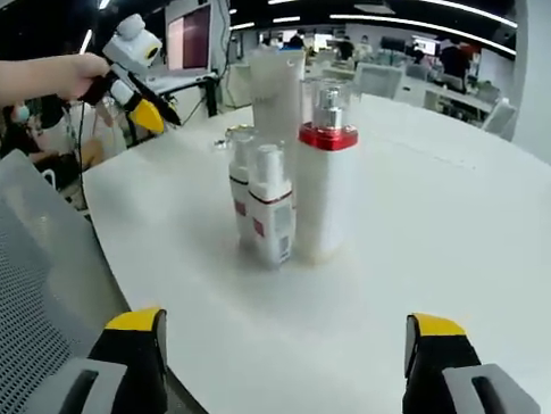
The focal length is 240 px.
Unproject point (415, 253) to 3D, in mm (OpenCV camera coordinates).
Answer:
(157, 53, 234)

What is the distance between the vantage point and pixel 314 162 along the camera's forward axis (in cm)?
17.1

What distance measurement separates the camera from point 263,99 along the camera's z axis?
19.5 cm

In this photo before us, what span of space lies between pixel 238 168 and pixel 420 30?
214.79 inches

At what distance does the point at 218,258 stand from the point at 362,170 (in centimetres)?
28.0

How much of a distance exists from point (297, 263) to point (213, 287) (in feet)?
0.282

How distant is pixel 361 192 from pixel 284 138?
18.6 centimetres

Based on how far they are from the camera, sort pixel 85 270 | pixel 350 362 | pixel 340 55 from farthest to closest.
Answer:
pixel 340 55 → pixel 85 270 → pixel 350 362

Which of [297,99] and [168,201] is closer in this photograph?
[297,99]

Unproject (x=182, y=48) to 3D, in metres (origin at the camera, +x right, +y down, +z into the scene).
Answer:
(-0.333, -0.560, 0.665)

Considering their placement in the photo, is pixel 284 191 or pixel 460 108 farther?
pixel 460 108

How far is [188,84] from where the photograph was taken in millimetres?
608

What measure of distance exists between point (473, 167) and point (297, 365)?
55.5 centimetres

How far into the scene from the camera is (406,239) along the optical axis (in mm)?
252

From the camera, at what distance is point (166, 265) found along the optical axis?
0.232m

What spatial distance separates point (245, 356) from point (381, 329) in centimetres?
11.3

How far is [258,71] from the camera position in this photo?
186 millimetres

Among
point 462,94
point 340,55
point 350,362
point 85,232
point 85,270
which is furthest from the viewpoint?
point 340,55

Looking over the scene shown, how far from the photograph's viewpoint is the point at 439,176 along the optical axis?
0.372 m

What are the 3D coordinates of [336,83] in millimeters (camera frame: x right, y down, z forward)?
(42, -85, 146)

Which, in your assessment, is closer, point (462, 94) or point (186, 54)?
point (186, 54)

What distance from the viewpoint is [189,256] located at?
0.798ft

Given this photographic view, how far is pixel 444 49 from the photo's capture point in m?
2.754
